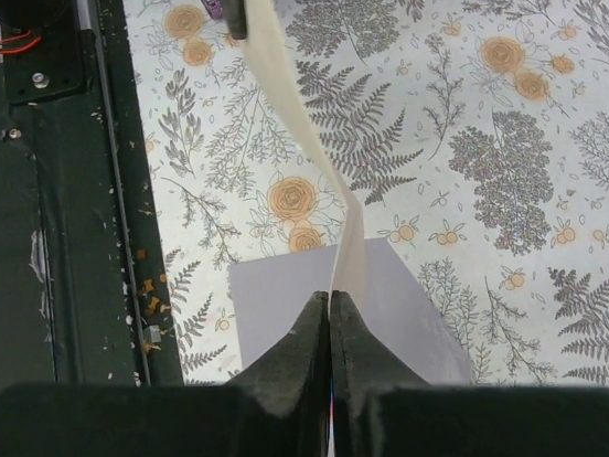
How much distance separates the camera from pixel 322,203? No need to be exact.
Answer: Roughly 40 centimetres from the viewpoint.
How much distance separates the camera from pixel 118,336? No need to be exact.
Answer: Roughly 38 centimetres from the viewpoint.
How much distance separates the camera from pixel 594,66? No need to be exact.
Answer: Roughly 42 centimetres from the viewpoint.
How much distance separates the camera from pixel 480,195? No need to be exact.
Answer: Roughly 39 centimetres from the viewpoint.
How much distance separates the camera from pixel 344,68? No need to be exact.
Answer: Roughly 44 centimetres from the viewpoint.
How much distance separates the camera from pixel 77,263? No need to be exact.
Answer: Roughly 40 centimetres from the viewpoint.
